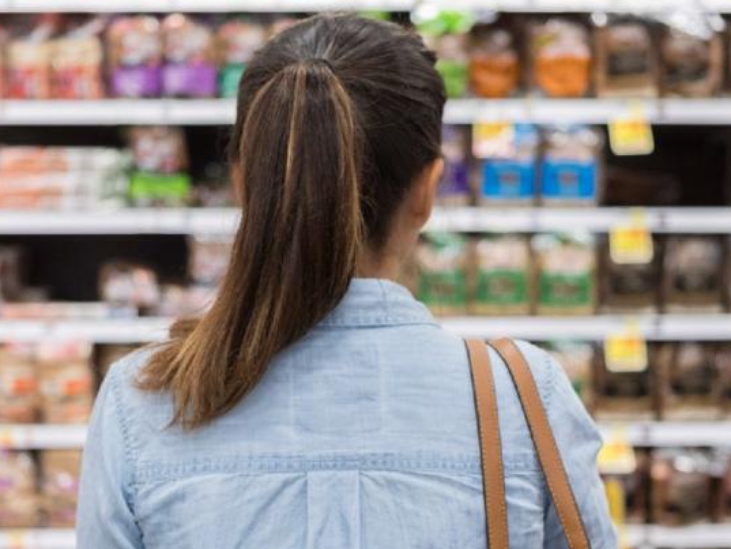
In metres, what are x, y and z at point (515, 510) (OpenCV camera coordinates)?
(0.14, 0.22, 1.12)

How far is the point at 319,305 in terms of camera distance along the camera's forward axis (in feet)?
3.64

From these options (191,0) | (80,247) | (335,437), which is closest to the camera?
(335,437)

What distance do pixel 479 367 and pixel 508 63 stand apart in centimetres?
233

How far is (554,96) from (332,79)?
232cm

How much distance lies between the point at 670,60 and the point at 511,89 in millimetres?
445

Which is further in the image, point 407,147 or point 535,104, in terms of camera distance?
point 535,104

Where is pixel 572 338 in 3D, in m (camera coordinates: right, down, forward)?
(0.59, 0.18, 3.40)

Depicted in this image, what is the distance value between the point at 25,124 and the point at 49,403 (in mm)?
991

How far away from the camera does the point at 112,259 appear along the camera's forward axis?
3823mm

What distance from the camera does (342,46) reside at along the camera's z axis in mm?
1135

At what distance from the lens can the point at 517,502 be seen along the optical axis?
112 cm

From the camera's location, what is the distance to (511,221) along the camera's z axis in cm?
327

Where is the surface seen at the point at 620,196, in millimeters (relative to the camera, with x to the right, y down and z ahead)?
(771, -235, 3604)

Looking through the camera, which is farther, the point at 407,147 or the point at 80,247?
the point at 80,247

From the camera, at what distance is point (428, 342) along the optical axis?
114 cm

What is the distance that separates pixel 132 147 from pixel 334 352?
238 centimetres

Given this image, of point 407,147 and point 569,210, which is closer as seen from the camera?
point 407,147

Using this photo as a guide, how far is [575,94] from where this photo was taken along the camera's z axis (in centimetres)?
332

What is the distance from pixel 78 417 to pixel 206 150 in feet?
3.07

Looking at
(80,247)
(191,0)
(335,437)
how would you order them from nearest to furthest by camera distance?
(335,437), (191,0), (80,247)

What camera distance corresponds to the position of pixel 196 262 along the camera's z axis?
340 cm

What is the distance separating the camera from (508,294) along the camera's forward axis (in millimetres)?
3329
